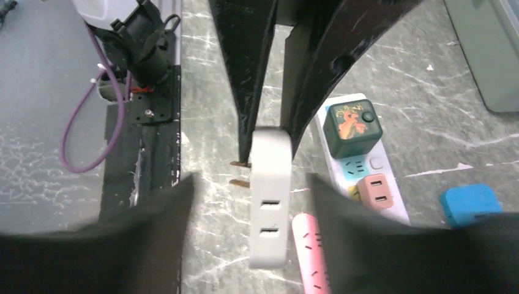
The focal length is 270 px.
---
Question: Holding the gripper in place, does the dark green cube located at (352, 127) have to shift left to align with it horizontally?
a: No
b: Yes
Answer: b

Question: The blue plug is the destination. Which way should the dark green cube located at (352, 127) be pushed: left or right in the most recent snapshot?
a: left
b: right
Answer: b

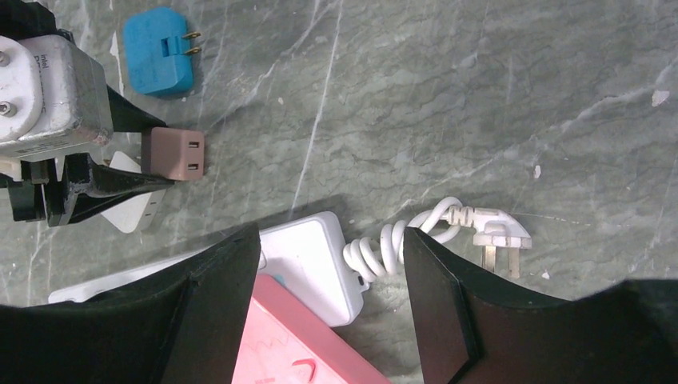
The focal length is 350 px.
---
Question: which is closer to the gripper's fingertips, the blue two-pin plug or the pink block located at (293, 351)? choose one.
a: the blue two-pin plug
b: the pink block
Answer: b

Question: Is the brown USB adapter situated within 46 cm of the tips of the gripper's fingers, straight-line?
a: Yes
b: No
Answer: a

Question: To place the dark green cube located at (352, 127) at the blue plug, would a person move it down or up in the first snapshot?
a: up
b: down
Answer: b

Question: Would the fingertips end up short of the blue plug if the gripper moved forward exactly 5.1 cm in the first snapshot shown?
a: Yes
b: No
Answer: a

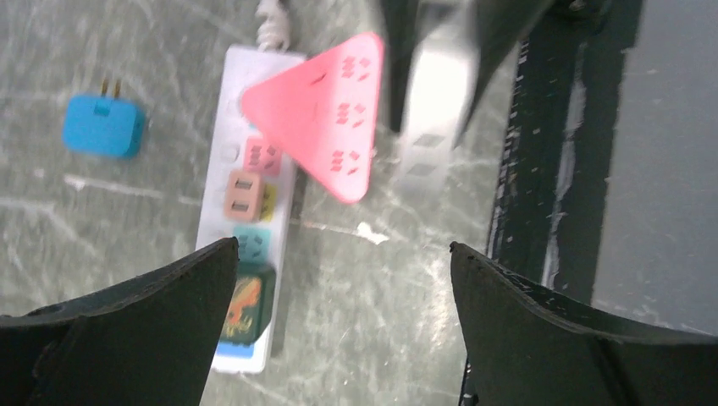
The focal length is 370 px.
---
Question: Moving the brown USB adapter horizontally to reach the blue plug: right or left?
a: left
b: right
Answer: a

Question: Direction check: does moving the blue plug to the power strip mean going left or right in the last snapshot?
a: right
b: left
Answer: a

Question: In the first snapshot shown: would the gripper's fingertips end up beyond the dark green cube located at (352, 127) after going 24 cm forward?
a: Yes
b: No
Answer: a

